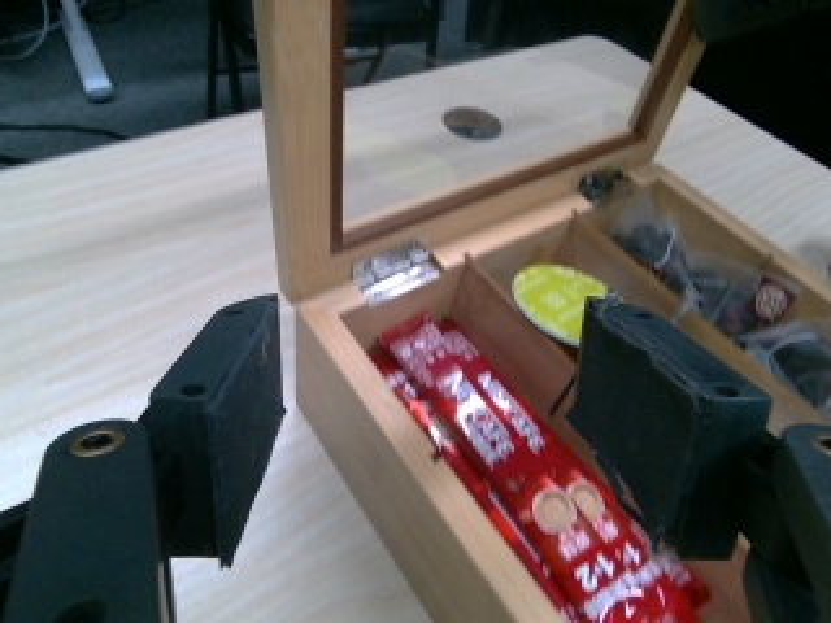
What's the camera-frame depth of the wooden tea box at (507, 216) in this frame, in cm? 26.9
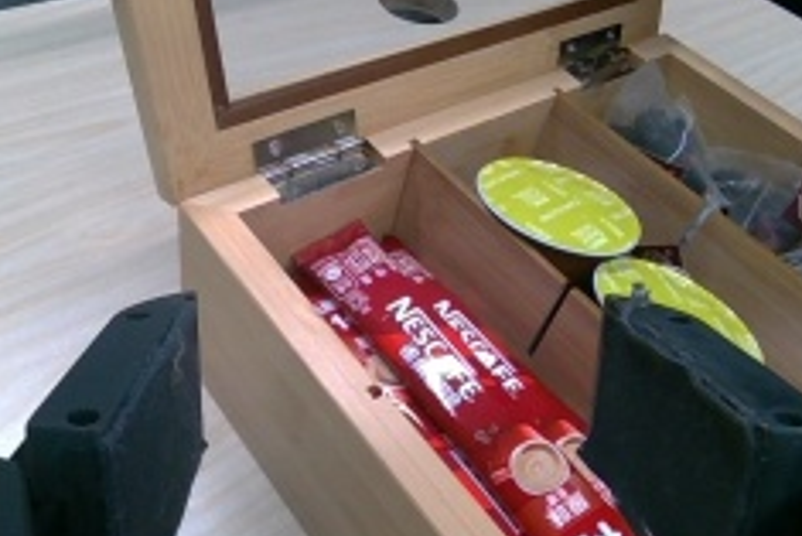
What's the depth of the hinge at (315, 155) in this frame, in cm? 23.0
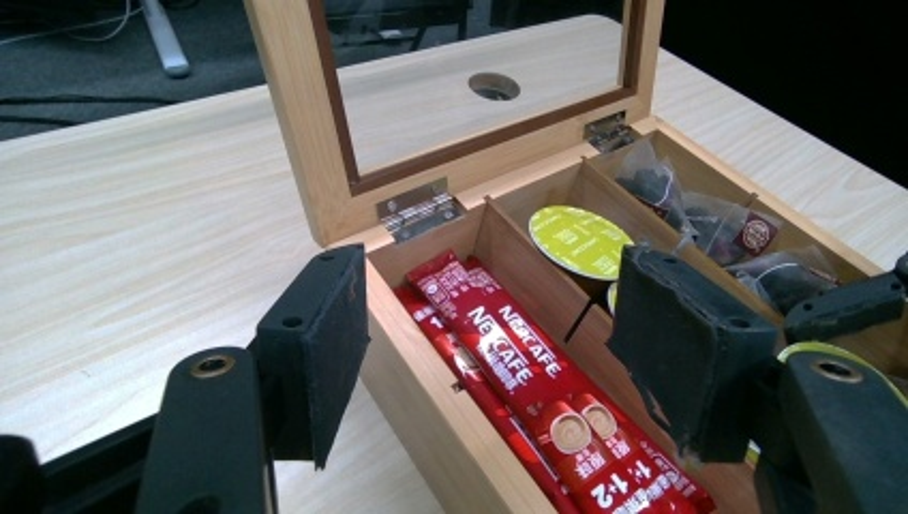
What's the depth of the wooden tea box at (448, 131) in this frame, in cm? 22.1
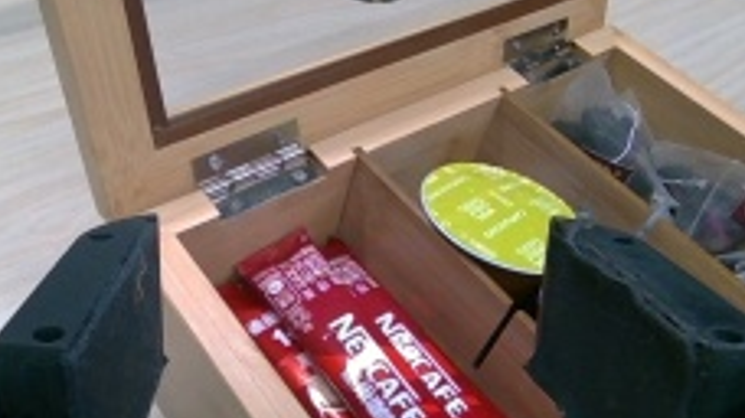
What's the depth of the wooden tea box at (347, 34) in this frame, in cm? 23.4
